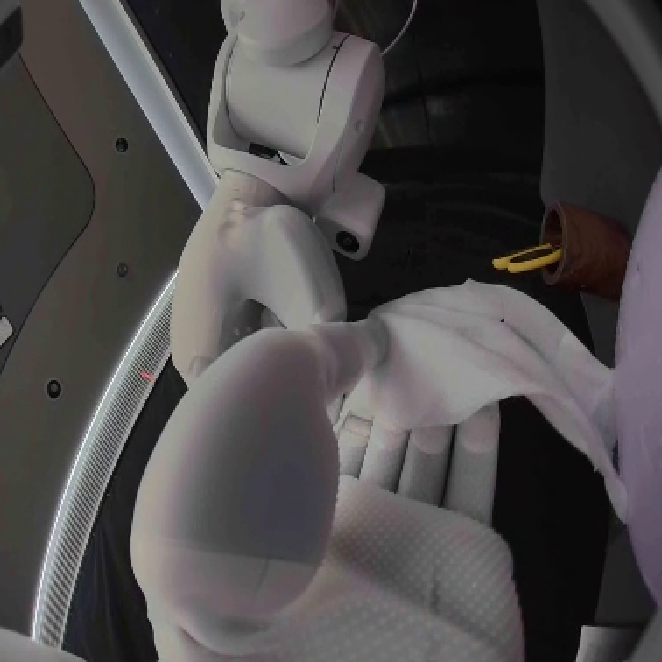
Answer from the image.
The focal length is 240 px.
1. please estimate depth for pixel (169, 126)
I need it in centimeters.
102.1 cm
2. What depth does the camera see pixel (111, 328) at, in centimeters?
88.6 cm
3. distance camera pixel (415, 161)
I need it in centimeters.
97.4 cm
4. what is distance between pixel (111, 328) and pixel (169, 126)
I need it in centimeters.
99.2 cm
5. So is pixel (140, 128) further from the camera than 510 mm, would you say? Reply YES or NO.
YES
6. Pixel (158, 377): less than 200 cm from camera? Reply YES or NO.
YES
